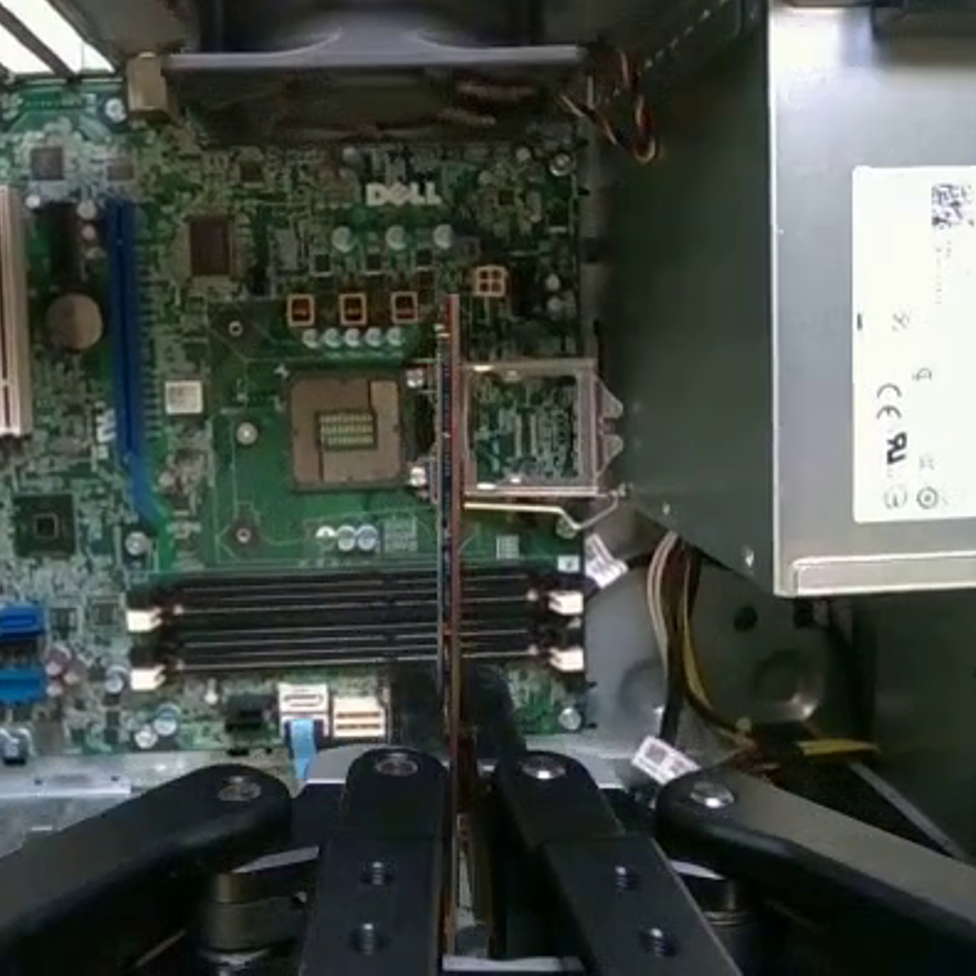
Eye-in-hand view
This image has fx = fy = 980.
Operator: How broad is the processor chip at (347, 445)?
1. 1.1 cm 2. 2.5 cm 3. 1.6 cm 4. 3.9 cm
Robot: 4.
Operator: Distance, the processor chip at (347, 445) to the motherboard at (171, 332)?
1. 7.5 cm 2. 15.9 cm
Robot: 1.
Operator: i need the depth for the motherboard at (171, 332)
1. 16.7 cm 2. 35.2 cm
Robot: 2.
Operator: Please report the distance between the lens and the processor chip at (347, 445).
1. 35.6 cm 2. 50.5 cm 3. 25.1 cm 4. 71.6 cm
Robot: 1.
